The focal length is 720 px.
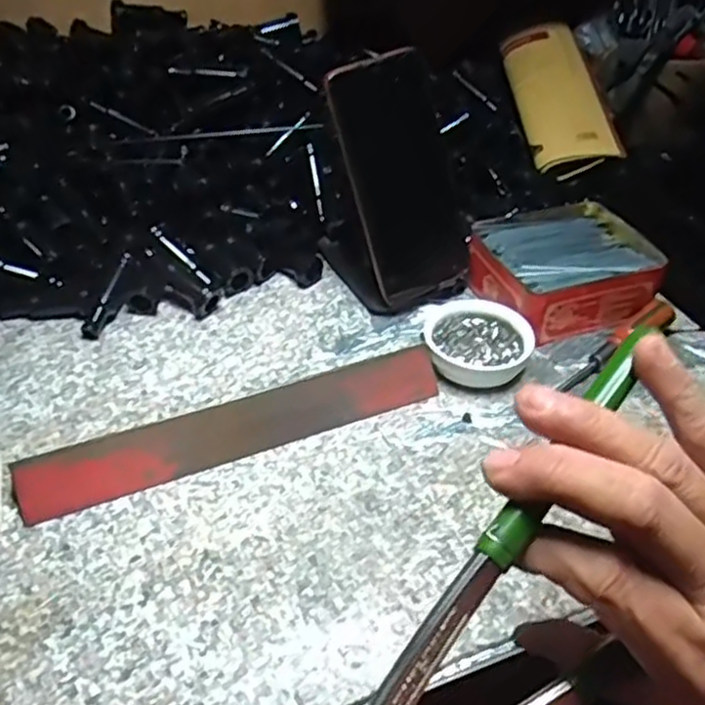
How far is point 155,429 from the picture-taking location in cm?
42.5

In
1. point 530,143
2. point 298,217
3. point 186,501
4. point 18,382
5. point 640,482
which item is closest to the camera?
point 640,482

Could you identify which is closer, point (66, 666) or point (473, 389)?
point (66, 666)

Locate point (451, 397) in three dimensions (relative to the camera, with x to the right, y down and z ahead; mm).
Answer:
(66, 30, 481)

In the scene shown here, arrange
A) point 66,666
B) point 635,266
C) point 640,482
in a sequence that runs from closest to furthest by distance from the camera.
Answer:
point 640,482
point 66,666
point 635,266

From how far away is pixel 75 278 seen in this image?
53.9 cm

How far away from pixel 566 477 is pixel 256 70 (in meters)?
0.549

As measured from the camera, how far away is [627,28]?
76.5cm

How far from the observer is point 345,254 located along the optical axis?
60.0cm

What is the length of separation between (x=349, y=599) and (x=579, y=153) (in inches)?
18.96

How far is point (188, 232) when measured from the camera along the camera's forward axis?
572mm

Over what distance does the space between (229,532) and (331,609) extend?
73 mm

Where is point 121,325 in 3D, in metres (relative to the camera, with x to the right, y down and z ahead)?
(-0.171, -0.020, 0.532)

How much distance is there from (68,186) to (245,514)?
1.019ft

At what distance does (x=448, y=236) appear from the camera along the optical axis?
550 millimetres

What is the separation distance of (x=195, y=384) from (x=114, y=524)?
4.62 inches

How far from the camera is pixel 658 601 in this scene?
0.677ft

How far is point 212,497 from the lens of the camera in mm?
414

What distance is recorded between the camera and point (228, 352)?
512mm

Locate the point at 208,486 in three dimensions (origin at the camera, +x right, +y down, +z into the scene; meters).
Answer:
(-0.084, 0.078, 0.420)

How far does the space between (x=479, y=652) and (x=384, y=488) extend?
108 mm

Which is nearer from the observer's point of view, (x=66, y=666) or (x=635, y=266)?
(x=66, y=666)

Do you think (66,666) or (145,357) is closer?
(66,666)
